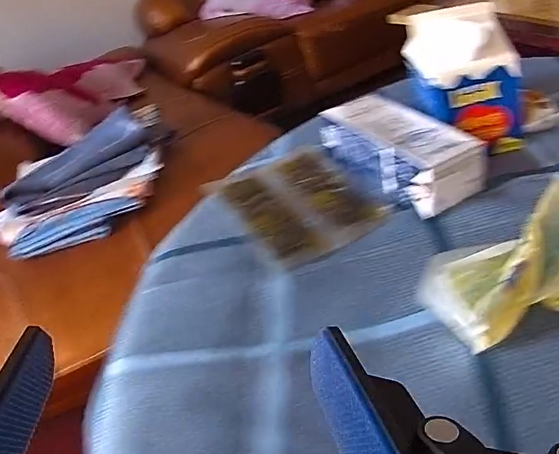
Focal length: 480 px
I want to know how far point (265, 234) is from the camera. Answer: Around 31.8 centimetres
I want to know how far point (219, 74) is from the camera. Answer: Around 166.9 centimetres
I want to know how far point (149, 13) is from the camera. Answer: Around 207.8 centimetres
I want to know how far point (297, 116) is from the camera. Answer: Around 186.7 centimetres
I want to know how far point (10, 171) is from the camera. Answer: Around 106.8 centimetres
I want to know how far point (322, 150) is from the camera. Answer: Around 38.2 centimetres
